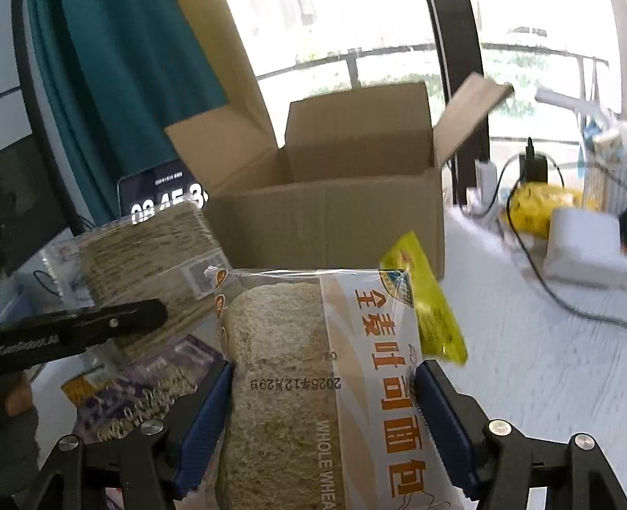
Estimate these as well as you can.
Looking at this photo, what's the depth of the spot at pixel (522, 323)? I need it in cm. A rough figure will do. 25
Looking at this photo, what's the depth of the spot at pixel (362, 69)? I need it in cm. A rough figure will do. 169
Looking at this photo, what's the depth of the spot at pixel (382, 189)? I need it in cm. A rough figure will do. 29
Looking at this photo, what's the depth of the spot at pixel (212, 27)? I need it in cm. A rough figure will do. 40
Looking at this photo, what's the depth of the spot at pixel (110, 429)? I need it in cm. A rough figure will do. 18
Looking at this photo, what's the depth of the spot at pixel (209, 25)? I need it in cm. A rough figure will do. 39
